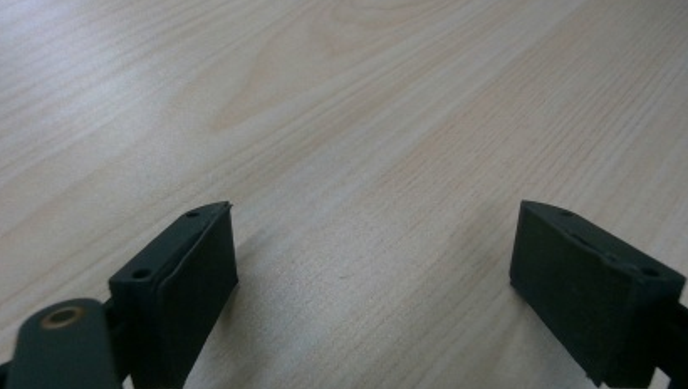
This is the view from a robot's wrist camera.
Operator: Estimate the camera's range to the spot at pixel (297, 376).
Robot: 3.6 inches
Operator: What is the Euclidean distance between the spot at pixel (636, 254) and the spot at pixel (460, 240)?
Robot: 1.9 inches
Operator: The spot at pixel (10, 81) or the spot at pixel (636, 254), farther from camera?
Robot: The spot at pixel (10, 81)
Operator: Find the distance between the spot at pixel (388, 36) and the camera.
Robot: 6.1 inches
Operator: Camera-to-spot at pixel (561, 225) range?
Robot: 3.0 inches
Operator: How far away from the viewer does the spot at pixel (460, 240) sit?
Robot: 4.3 inches
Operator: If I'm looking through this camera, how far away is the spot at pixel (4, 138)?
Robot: 5.0 inches
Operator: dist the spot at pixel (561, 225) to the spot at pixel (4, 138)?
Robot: 6.8 inches
